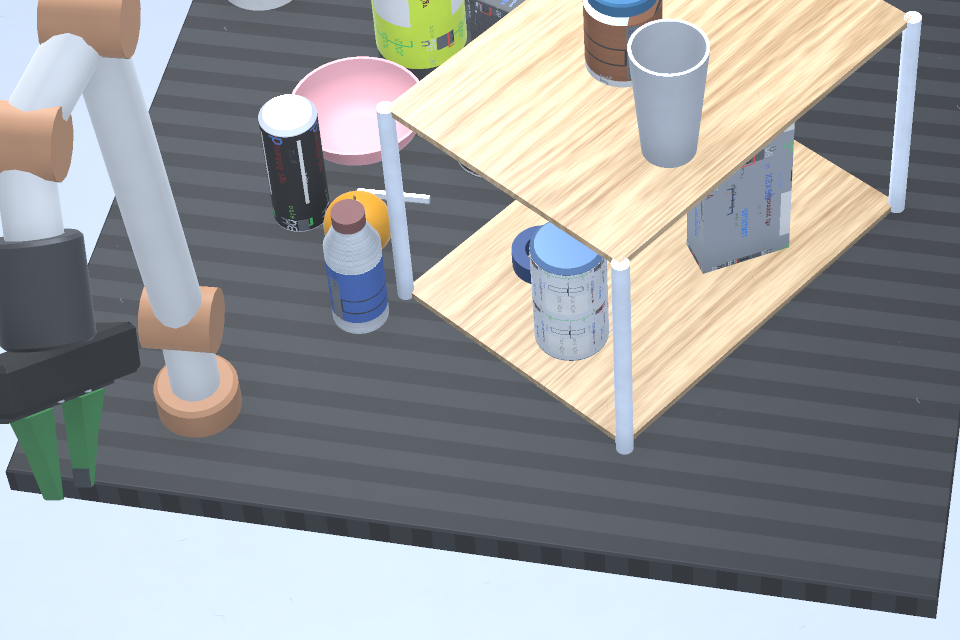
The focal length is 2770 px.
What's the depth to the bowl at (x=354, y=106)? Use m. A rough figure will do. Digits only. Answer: 2.7
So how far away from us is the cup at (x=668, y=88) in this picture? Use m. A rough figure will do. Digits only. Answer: 2.2
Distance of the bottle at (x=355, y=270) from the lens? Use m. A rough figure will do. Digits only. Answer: 2.4
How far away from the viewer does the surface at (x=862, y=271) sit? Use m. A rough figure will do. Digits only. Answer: 2.5
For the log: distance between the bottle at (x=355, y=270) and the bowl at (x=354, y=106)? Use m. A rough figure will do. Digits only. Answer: 0.3
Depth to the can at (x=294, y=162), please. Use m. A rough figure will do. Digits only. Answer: 2.5
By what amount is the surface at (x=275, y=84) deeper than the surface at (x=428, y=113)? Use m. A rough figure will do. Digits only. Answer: 0.4
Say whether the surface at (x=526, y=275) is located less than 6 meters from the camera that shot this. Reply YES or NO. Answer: YES.
